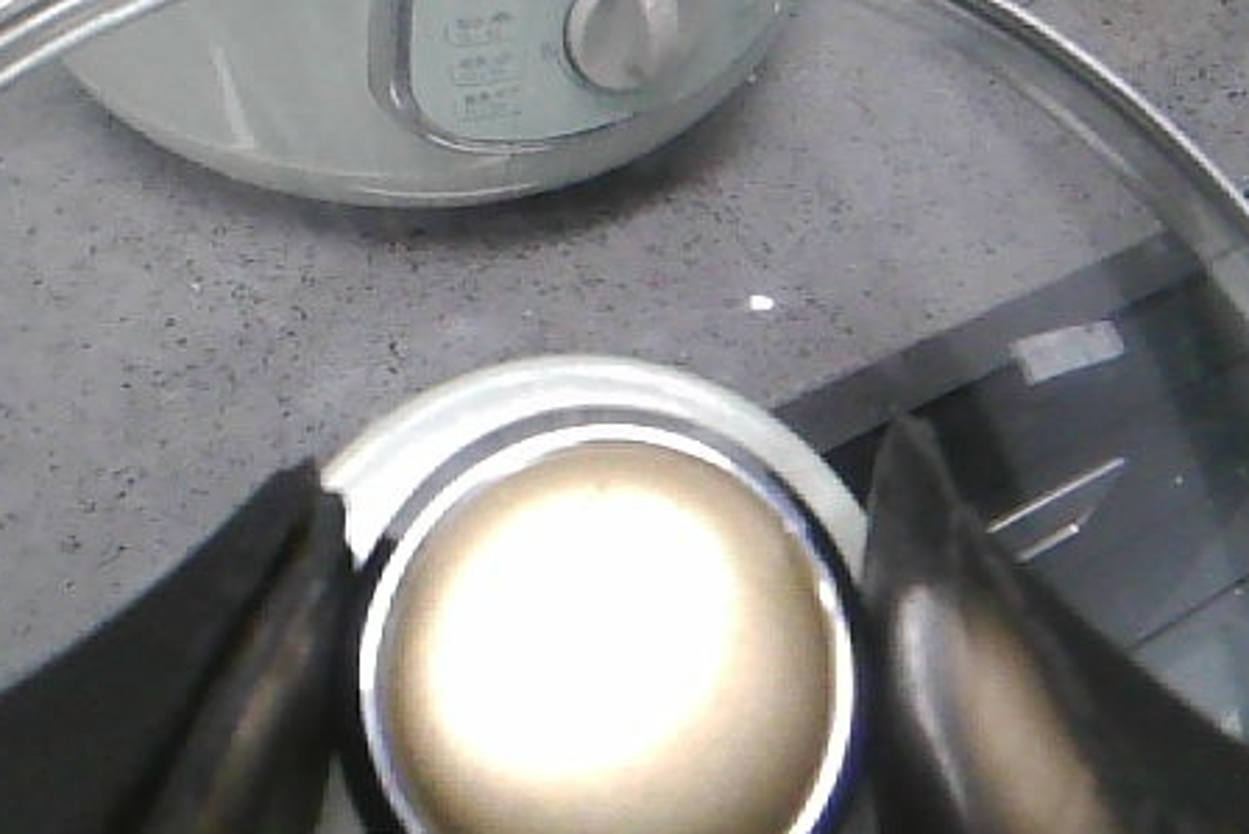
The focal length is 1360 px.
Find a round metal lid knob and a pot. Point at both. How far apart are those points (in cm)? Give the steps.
Round metal lid knob: pixel (611, 693), depth ≈ 10.5 cm
Pot: pixel (444, 68), depth ≈ 33.2 cm
Gap across the image ≈ 9.3 cm
Depth gap = 33.2 - 10.5 = 22.7 cm
Straight-line distance = √(gap across the image² + depth gap²) = √(9.3² + 22.7²) = 24.5 cm
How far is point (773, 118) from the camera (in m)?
0.441
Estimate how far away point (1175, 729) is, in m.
0.083
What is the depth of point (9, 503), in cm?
33.9
